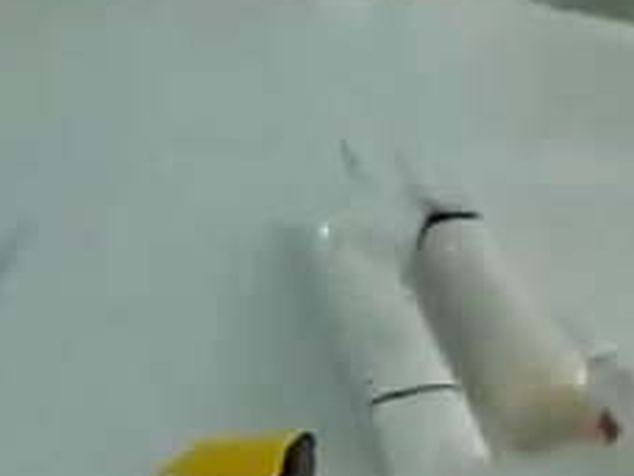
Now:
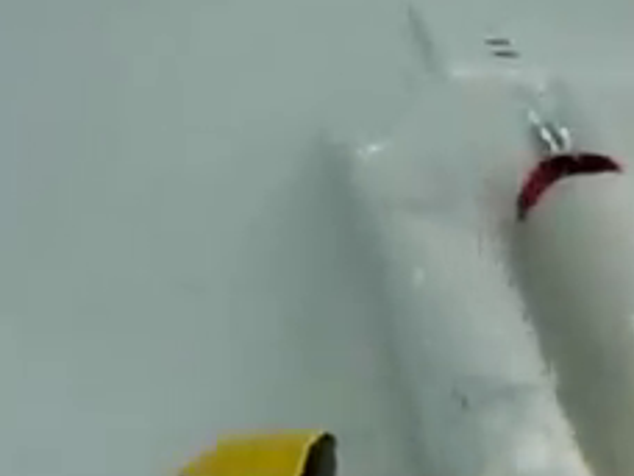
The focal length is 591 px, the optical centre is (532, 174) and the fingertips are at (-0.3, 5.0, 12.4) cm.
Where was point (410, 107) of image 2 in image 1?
[350, 203]
